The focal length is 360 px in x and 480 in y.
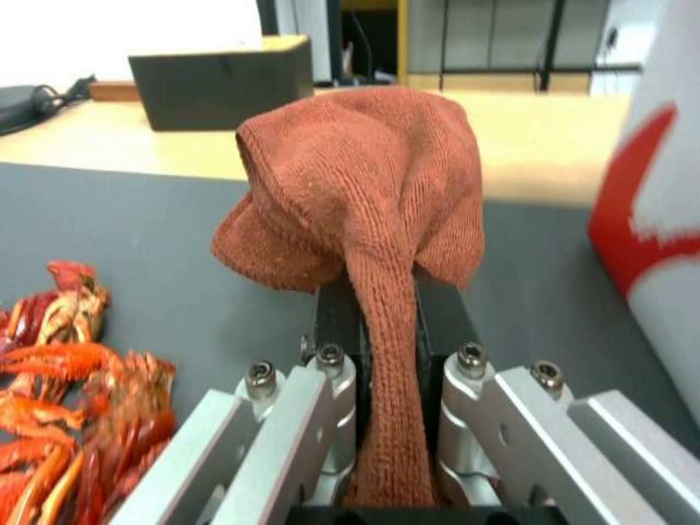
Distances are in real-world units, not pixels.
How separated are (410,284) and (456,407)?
0.099 feet

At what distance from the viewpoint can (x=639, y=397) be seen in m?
0.205

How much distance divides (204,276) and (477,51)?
2.430m

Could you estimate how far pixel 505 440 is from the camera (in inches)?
2.88

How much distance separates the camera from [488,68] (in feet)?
7.564

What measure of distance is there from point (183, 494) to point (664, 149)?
26.0 cm

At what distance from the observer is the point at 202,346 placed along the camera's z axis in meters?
0.243

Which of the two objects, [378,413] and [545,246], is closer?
[378,413]

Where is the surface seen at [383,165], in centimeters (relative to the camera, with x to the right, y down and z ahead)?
(1.1, -2.5, 12.1)

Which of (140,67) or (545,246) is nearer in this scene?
(545,246)

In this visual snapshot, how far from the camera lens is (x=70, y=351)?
21.8 cm

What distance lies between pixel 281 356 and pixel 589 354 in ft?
0.654

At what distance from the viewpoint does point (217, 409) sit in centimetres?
7.5

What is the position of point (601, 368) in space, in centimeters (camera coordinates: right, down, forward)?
(15.7, 5.0, 21.9)

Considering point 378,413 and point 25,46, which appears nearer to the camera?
point 378,413

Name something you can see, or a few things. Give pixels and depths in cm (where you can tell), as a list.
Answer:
- rust-red knitted towel (364, 190)
- shrimp (64, 360): 21.0 cm
- bag (650, 219)
- black tissue box (219, 68): 45.0 cm

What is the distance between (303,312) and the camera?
257 mm

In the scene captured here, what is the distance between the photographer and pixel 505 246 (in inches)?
11.93
